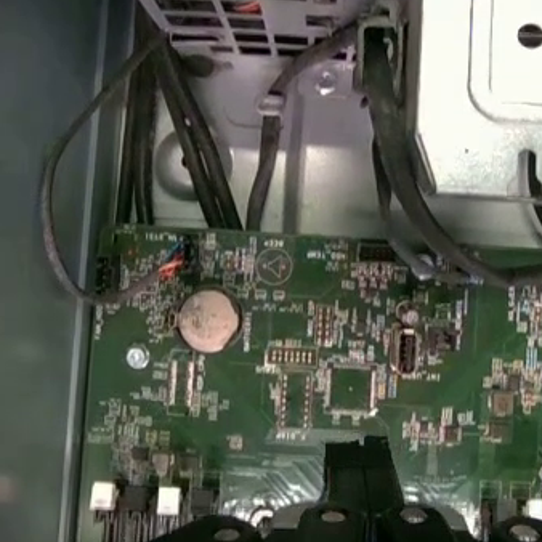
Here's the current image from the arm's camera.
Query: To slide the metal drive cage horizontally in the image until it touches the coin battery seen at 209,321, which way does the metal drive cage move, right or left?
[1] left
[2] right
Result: 1
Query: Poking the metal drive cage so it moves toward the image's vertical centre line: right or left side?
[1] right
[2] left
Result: 1
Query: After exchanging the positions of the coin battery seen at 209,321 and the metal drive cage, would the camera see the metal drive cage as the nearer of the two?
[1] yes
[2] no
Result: 2
